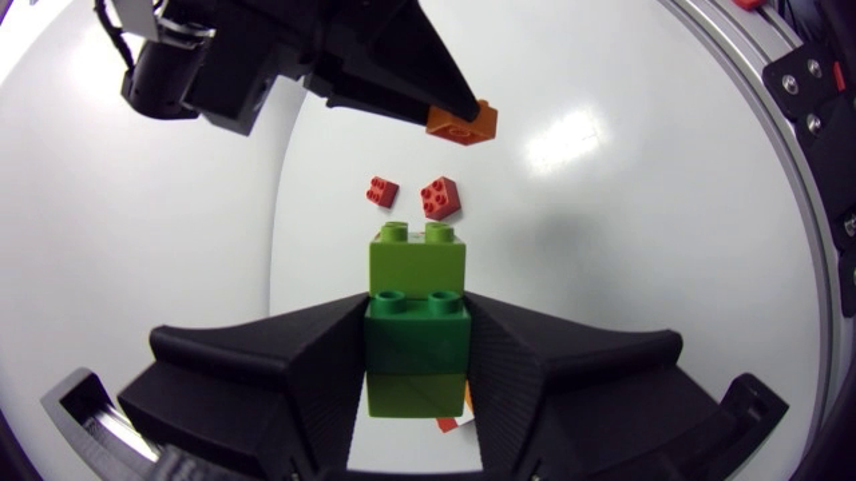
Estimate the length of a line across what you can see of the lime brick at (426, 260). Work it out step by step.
Physical size ≈ 3.0 cm
Endpoints: (369, 260), (464, 260)
Size in the image = 464 − 369 = 95 px
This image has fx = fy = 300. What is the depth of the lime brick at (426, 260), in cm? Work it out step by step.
Distance = focal length × physical size / size in the image = 300 × 3.0 / 95 = 9.5 cm
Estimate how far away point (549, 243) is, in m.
0.215
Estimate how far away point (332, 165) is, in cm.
54.1
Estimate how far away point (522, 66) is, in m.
0.269
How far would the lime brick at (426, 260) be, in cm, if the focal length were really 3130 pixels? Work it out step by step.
Distance = focal length × physical size / size in the image = 3130 × 3.0 / 95 = 98.8 cm
